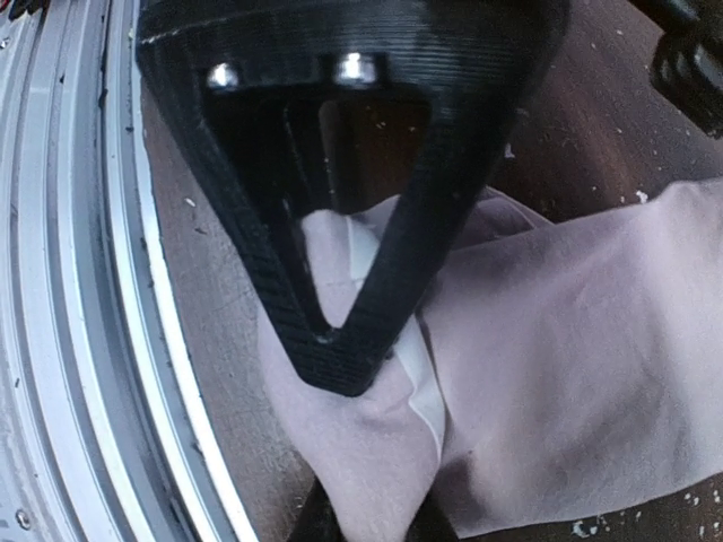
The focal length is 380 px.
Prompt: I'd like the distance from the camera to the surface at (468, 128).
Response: 4.1 centimetres.

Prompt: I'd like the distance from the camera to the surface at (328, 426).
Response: 7.9 centimetres.

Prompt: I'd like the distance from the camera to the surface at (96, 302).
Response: 12.0 centimetres.

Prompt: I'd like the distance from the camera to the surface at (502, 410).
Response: 8.9 centimetres.

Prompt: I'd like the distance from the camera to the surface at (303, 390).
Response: 8.2 centimetres.

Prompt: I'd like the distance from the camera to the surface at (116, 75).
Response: 15.2 centimetres.

